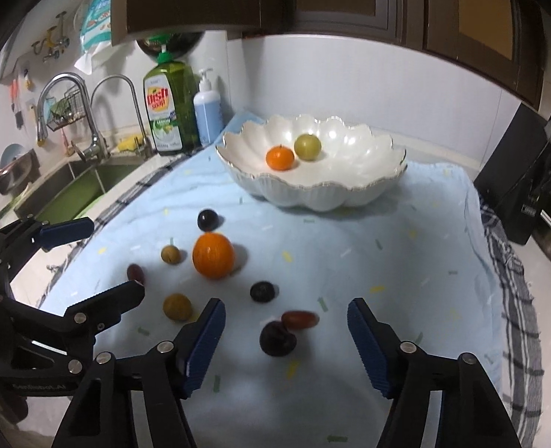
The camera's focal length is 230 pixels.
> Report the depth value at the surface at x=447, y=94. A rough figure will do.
About 0.30m
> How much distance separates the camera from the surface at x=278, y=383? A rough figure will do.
About 0.14m
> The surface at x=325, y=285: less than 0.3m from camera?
Yes
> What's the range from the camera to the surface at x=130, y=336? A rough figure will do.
About 0.17m
